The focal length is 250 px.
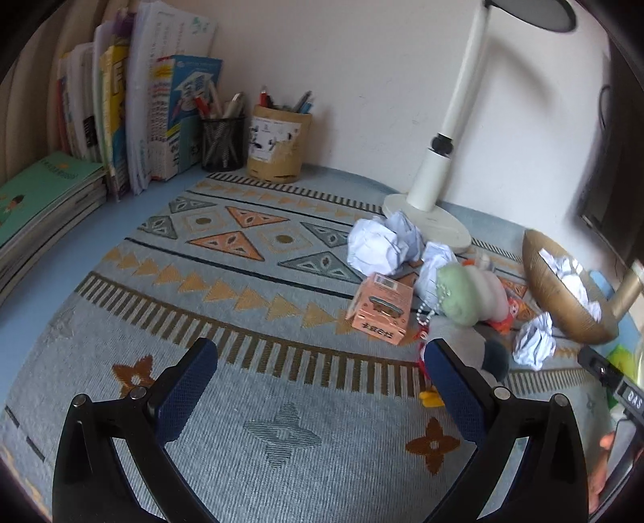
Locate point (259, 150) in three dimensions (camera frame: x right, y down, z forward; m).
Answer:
(-0.092, -0.181, 0.340)

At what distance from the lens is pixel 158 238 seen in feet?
0.725

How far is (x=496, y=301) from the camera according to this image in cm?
18.6

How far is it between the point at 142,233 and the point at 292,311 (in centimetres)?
19.1

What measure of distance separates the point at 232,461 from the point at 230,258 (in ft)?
0.564

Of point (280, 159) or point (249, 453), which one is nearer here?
point (249, 453)

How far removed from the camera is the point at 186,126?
0.316 metres

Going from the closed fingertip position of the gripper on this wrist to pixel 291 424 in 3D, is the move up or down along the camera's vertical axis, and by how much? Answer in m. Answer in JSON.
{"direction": "down", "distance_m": 0.056}

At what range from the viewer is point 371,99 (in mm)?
345

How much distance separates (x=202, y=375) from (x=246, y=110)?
0.453 metres

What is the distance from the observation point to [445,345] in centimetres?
9.2

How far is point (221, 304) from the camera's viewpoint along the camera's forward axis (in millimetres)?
180

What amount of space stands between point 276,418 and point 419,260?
0.237 metres

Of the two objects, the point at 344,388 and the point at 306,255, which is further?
the point at 306,255

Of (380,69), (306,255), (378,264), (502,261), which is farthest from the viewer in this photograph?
(502,261)

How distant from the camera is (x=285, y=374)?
0.148 meters

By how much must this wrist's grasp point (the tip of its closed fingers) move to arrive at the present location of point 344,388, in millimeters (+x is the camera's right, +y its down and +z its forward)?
(17, 44, 17)

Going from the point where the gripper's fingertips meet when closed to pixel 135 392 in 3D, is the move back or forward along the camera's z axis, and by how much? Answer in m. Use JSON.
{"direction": "back", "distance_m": 0.074}

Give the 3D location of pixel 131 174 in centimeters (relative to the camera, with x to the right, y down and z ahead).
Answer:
(-26.9, -13.5, 26.1)

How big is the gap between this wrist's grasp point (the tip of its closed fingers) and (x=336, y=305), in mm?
75

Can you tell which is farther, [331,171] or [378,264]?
[331,171]

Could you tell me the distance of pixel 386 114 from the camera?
357 mm

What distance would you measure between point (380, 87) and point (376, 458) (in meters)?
0.477

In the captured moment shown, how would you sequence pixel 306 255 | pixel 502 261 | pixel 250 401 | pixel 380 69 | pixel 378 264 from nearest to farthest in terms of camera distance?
pixel 250 401
pixel 378 264
pixel 306 255
pixel 380 69
pixel 502 261

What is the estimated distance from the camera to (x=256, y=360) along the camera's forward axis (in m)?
0.151

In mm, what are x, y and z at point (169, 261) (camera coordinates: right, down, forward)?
(-140, -7, 201)
